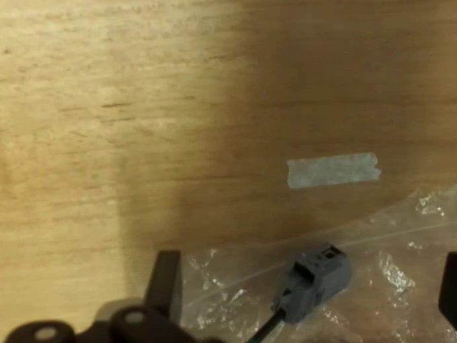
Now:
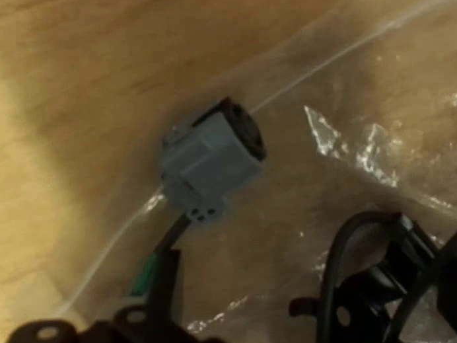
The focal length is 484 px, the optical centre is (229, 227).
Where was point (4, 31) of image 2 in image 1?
[158, 188]
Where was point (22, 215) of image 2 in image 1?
[123, 290]
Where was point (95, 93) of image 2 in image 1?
[195, 234]
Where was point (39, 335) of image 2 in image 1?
on the gripper
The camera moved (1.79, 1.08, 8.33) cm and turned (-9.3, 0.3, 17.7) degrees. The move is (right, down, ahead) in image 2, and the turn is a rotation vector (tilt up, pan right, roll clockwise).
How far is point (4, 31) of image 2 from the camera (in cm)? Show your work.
Same point in image 1: (158, 188)
Lens distortion: small
Without the rotation = (158, 188) rotated by (9.3, -0.3, -17.7) degrees = (133, 133)
Parallax in x = 133 - 4 = 129 px
Pixels from centre = 133 - 229 = -96 px
Depth = (focal length × move right - pixels from centre × move ahead) / parallax = (484 × 1.79 - (-96) × 8.33) / 129 = (866.36 - (-799.68)) / 129 = 1666.04 / 129 = 12.9 cm
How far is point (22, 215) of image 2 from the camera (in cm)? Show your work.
Same point in image 1: (123, 290)
Lens distortion: small
Without the rotation = (123, 290) rotated by (9.3, -0.3, -17.7) degrees = (134, 242)
Parallax in x = 134 - 22 = 112 px
Pixels from centre = 134 - 229 = -95 px
Depth = (focal length × move right - pixels from centre × move ahead) / parallax = (484 × 1.79 - (-95) × 8.33) / 112 = (866.36 - (-791.35)) / 112 = 1657.71 / 112 = 14.8 cm
